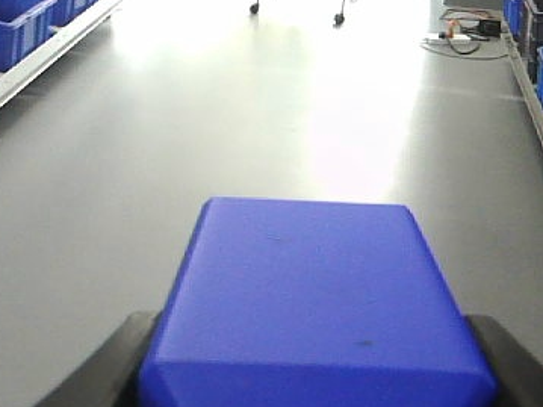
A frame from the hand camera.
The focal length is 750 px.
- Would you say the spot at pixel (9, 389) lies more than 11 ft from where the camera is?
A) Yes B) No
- B) No
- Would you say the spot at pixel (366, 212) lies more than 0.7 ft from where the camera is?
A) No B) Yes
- A) No
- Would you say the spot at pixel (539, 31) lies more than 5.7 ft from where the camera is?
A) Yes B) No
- A) Yes
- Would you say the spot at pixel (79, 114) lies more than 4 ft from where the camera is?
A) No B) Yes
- B) Yes
